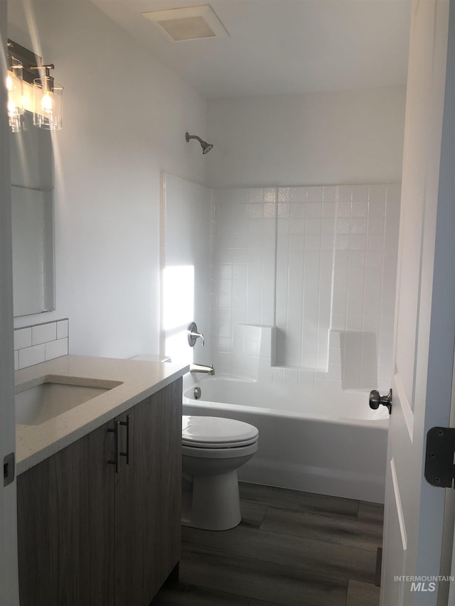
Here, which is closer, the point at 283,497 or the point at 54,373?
the point at 54,373

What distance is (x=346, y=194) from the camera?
371 cm

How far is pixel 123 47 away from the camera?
107 inches

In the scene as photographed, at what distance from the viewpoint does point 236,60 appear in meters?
3.13

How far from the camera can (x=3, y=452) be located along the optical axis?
83 cm

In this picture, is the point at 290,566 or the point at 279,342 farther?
the point at 279,342

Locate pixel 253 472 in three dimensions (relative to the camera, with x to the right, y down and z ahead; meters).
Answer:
(0.15, 1.00, 3.08)

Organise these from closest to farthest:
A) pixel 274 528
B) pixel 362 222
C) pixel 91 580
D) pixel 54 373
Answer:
pixel 91 580, pixel 54 373, pixel 274 528, pixel 362 222

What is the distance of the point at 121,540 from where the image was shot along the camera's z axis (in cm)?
165

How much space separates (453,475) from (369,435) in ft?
7.18

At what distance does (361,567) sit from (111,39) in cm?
274

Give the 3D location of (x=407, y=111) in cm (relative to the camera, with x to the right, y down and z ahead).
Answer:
(50, -53, 144)

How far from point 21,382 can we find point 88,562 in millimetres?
666

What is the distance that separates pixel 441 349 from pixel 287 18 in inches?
89.7

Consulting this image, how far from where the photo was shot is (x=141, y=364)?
2.10 meters

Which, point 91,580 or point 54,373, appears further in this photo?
point 54,373

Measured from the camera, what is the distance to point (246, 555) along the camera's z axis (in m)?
2.34

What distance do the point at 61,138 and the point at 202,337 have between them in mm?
1769

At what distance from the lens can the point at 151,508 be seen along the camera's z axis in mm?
1856

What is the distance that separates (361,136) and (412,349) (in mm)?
2988

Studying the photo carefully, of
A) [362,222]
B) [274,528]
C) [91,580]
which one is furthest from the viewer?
[362,222]

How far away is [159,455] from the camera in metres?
1.90

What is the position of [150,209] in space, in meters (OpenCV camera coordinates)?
(-0.46, -0.55, 3.08)
